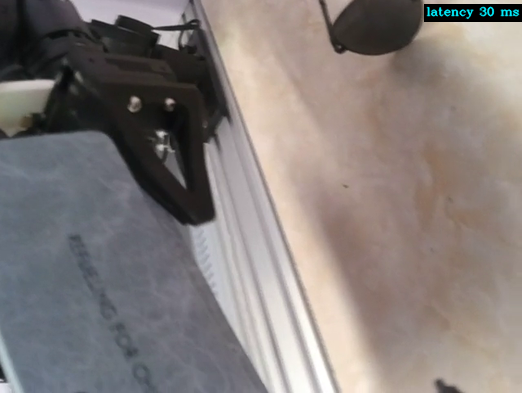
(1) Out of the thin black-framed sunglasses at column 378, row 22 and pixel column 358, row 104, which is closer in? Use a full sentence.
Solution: Depth-wise, of the thin black-framed sunglasses at column 378, row 22 and pixel column 358, row 104, the nearer is the thin black-framed sunglasses at column 378, row 22.
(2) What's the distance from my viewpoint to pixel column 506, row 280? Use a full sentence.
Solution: In camera coordinates, pixel column 506, row 280 has a depth of 17.2 centimeters.
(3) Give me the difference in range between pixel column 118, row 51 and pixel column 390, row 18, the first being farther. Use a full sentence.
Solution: Subtracting the depth of pixel column 390, row 18 from that of pixel column 118, row 51 gives 21.1 centimeters.
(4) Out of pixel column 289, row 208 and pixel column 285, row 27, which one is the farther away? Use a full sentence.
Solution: Of pixel column 289, row 208 and pixel column 285, row 27, the one sitting further away is pixel column 285, row 27.
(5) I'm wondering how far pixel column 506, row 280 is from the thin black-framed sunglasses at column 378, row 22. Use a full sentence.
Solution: The distance from the thin black-framed sunglasses at column 378, row 22 to pixel column 506, row 280 is 15.3 centimeters.
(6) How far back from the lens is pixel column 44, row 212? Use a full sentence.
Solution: From the look of it, pixel column 44, row 212 is 13.4 centimeters from the camera.
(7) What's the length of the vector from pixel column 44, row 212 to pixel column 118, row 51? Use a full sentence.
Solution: A straight line from pixel column 44, row 212 to pixel column 118, row 51 would be 34.9 centimeters long.
